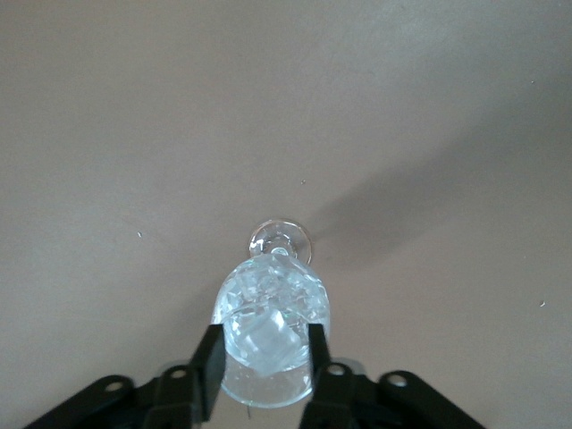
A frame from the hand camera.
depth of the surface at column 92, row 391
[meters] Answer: 0.105 m.
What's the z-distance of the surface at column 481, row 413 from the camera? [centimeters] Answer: 40.8 cm.
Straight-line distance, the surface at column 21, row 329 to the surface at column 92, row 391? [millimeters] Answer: 396 mm.
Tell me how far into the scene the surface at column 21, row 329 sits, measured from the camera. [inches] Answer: 15.8 in.
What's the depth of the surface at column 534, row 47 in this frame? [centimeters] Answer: 32.9 cm.
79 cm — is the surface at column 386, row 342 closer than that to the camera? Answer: Yes.
